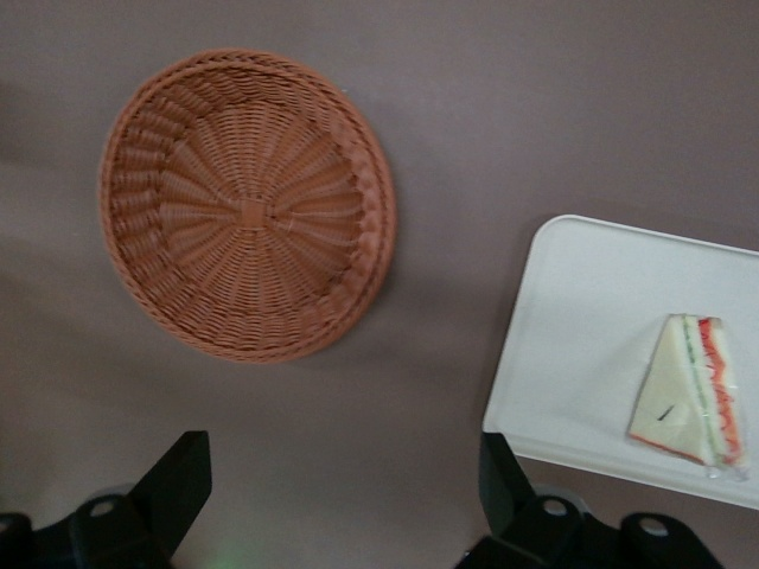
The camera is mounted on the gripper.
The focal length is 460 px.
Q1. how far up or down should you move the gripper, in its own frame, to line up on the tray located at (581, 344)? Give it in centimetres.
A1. 5.6 centimetres down

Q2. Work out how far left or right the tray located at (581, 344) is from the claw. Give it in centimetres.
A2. 22.2 centimetres right

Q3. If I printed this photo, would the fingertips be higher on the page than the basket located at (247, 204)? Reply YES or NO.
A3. NO

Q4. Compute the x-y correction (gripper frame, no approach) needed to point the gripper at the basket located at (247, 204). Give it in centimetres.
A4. 12.4 centimetres left / 8.8 centimetres up

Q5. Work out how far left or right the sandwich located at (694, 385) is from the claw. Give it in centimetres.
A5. 32.3 centimetres right

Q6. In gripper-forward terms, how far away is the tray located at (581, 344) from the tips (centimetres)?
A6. 31.0 centimetres

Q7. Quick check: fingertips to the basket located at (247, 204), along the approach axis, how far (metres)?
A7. 0.326 metres

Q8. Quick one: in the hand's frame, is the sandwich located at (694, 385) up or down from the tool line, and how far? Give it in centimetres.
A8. 8.9 centimetres down

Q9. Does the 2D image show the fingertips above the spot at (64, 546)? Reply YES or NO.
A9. YES

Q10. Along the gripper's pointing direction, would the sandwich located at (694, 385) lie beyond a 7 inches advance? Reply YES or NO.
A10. YES

